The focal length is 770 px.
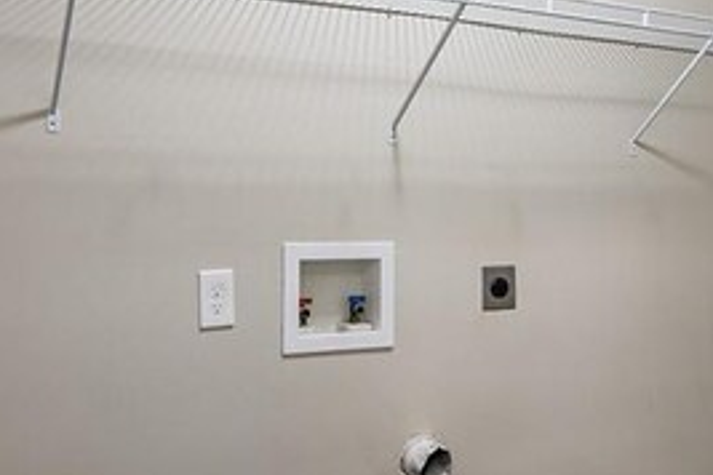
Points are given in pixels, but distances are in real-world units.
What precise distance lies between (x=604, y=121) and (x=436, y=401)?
2.97ft

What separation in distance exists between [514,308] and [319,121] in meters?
0.72

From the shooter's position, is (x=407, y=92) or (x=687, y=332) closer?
(x=407, y=92)

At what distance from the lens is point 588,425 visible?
84.2 inches

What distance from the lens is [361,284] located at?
1.84 m

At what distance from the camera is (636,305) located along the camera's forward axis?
2.21 m

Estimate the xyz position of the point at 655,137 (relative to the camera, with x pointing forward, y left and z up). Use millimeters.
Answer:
(2228, -859, 291)

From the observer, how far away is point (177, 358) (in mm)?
1603

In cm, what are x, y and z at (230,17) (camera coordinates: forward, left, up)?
(161, 27, 47)

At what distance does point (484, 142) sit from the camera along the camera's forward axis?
6.39 feet

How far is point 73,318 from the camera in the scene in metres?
1.50

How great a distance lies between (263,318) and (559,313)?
0.84 m

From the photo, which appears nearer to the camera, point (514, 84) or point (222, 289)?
point (222, 289)

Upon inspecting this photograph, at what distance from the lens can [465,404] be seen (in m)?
1.95

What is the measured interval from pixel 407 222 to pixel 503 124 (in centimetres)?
38

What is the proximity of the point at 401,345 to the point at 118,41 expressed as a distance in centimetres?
94

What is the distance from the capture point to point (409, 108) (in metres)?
1.83

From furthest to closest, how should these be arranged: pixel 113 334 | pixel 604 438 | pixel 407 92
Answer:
pixel 604 438, pixel 407 92, pixel 113 334

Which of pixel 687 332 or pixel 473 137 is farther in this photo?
pixel 687 332

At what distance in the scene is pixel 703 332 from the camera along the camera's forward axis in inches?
91.8

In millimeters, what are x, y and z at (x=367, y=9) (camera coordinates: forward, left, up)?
(1743, -23, 524)

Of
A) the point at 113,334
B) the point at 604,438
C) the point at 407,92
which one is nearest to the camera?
the point at 113,334

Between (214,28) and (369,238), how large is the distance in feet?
1.93
